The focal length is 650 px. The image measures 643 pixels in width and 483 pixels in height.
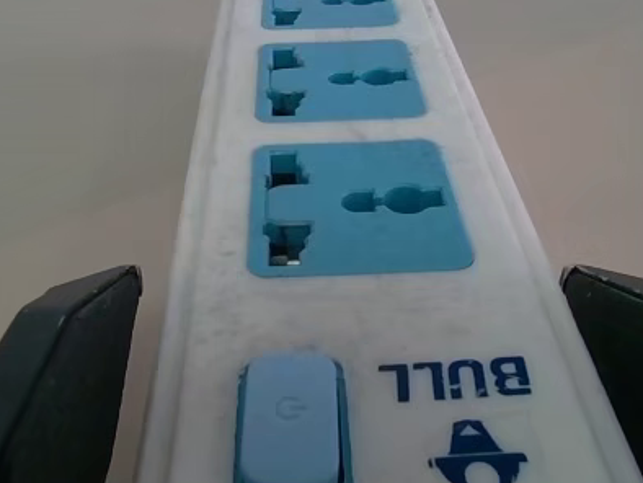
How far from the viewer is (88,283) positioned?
0.306 ft

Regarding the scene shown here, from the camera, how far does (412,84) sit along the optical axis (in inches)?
4.87

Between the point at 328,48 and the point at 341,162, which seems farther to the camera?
the point at 328,48

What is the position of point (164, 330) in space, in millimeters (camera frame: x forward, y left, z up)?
(80, 20, -11)

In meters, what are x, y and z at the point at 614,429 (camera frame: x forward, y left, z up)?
(0.071, -0.032, -0.020)

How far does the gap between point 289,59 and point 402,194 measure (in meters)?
0.05

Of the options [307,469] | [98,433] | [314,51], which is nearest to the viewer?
[307,469]

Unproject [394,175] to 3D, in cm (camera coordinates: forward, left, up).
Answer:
(10.2, -1.1, 1.0)

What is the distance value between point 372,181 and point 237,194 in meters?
0.02

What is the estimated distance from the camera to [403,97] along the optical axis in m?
0.12

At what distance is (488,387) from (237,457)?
0.096 feet

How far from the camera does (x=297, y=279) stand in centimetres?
8.6

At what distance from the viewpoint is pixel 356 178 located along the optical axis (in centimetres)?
10.2

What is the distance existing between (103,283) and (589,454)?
0.219 feet

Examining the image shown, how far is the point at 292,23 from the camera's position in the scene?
15.0cm

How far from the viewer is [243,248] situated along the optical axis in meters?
0.09

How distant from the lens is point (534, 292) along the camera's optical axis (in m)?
0.09

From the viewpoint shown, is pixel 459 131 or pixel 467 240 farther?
pixel 459 131

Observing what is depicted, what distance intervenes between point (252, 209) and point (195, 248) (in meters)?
0.01

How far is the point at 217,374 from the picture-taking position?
0.07 meters

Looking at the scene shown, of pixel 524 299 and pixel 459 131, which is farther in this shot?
pixel 459 131

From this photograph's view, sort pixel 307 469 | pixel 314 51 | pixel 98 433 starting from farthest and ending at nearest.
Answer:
pixel 314 51, pixel 98 433, pixel 307 469
